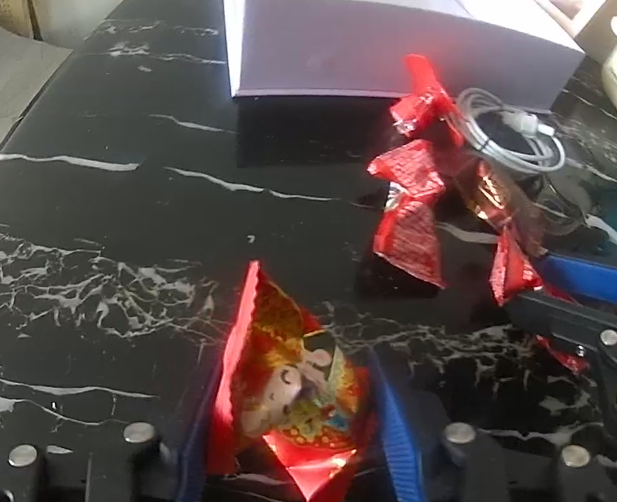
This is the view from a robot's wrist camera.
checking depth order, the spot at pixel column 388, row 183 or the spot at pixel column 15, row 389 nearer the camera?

the spot at pixel column 15, row 389

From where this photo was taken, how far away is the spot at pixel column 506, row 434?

about 130 mm

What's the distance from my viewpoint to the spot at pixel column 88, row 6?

about 624 mm

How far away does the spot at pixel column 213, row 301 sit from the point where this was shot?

about 140 mm

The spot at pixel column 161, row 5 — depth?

about 240 mm

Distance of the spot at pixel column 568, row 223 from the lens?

about 191 mm

